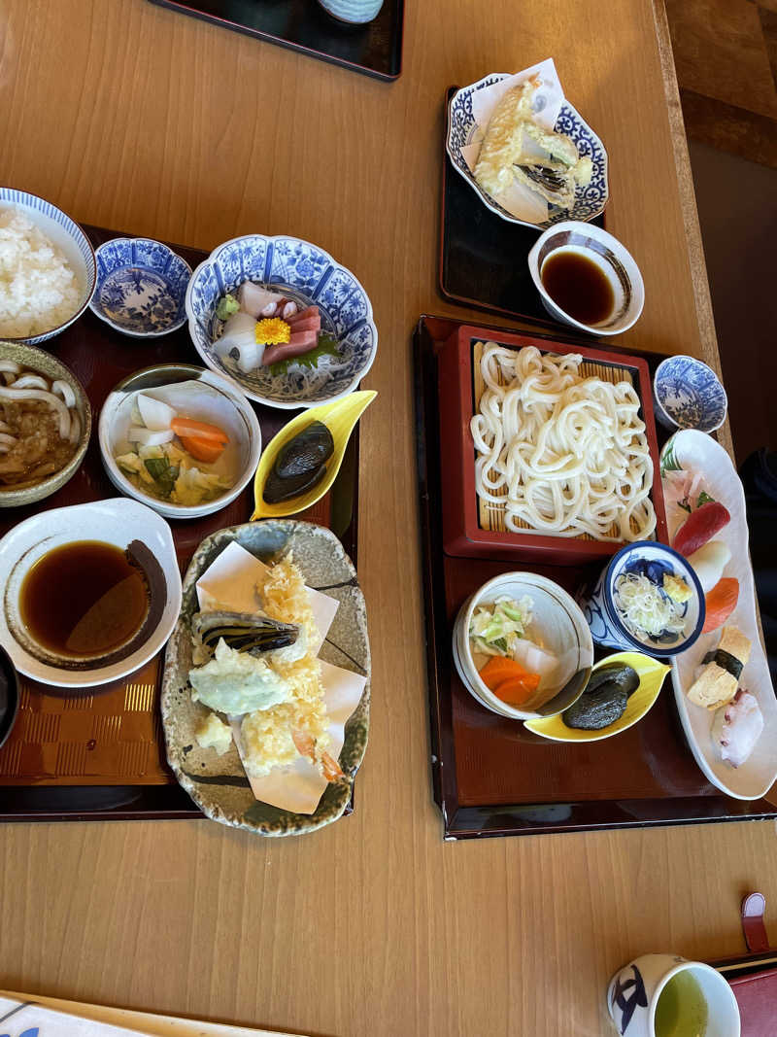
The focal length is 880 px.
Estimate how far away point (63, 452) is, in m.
0.587
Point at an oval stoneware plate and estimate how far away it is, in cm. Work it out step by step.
Location: (336, 649)
Endpoints: (236, 826), (301, 522)
Size in pixels = √((301 - 236)² + (826 - 522)²) = 311 px
True size ≈ 20.8 cm
Distance from the camera = focal length · true size / size in pixels = 880 · 20.8 / 311 = 58.9 cm
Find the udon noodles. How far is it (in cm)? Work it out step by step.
Location: (561, 448)
Endpoints: (483, 349), (640, 539)
Size in pixels = √((640 - 483)² + (539 - 349)²) = 246 px
True size ≈ 20.1 cm
Distance from the camera = focal length · true size / size in pixels = 880 · 20.1 / 246 = 71.9 cm
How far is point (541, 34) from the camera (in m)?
0.963
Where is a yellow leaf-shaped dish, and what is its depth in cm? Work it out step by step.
Location: (632, 707)
Endpoints: (543, 738), (668, 666)
Size in pixels = √((668 - 543)² + (738 - 666)²) = 144 px
True size ≈ 11.2 cm
Distance from the camera = focal length · true size / size in pixels = 880 · 11.2 / 144 = 68.4 cm
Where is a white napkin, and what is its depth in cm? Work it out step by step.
Location: (334, 680)
Endpoints: (238, 543), (315, 809)
Size in pixels = √((315 - 238)² + (809 - 543)²) = 277 px
True size ≈ 19.1 cm
Distance from the camera = focal length · true size / size in pixels = 880 · 19.1 / 277 = 60.7 cm
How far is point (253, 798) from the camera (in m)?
0.572
